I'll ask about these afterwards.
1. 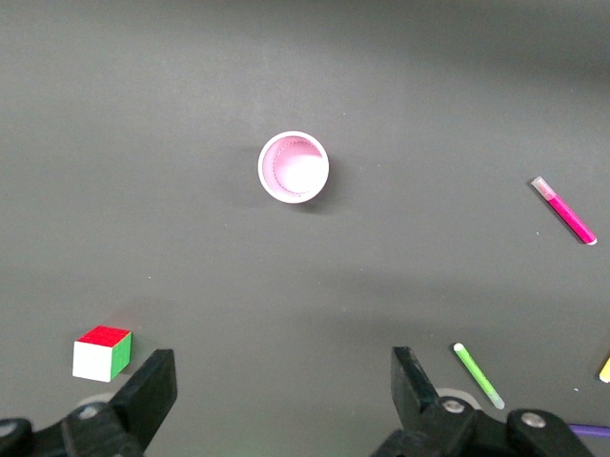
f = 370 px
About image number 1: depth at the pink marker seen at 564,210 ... 55 cm
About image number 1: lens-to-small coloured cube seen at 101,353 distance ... 57 cm
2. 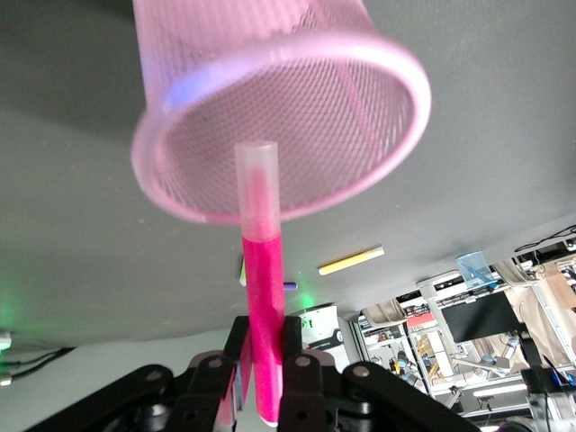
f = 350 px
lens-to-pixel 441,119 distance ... 29 cm
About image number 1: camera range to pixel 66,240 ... 60 cm
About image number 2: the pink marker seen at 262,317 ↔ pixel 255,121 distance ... 9 cm
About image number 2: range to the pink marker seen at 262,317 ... 14 cm
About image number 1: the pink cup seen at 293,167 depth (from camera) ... 55 cm
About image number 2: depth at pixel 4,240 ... 29 cm
